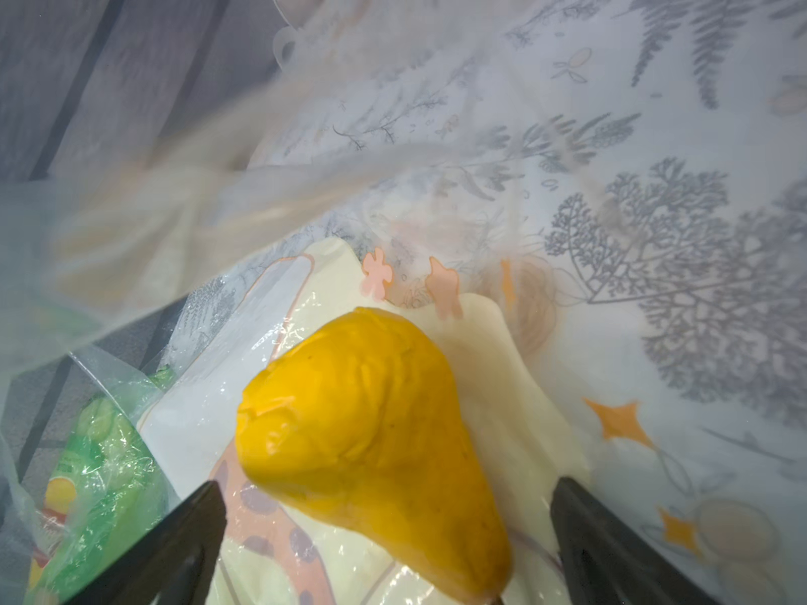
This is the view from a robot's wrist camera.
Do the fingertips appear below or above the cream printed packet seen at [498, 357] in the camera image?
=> The fingertips appear below the cream printed packet seen at [498, 357] in the camera image.
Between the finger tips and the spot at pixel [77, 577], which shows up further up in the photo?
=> The finger tips are further up in the photo.
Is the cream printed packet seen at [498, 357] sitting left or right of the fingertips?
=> I'm going with right.
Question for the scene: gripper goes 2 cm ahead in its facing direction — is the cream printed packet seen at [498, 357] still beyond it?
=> yes
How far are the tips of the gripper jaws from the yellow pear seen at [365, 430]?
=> About 0.026 m from the yellow pear seen at [365, 430].
